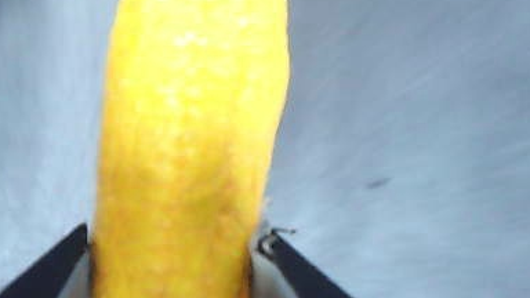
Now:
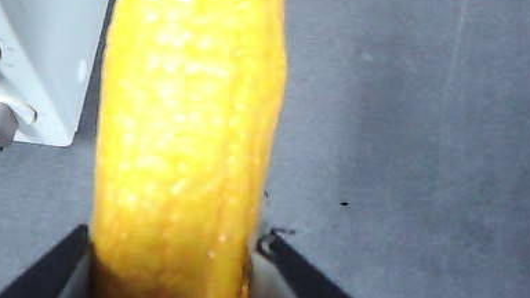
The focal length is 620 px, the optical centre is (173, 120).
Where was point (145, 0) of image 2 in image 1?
moved
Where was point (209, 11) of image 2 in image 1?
moved
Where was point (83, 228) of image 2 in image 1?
on the gripper
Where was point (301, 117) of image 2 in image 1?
[306, 35]
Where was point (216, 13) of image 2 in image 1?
moved
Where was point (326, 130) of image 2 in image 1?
[346, 58]
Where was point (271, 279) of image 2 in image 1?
on the gripper
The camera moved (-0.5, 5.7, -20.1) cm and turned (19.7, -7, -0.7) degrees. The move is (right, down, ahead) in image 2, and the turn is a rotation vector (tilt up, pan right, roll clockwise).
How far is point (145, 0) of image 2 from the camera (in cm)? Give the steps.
Same point in image 1: it moved, so can't triangulate
Depth ~ 10.9 cm
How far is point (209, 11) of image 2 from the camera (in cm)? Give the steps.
Same point in image 1: it moved, so can't triangulate
Depth ~ 10.8 cm
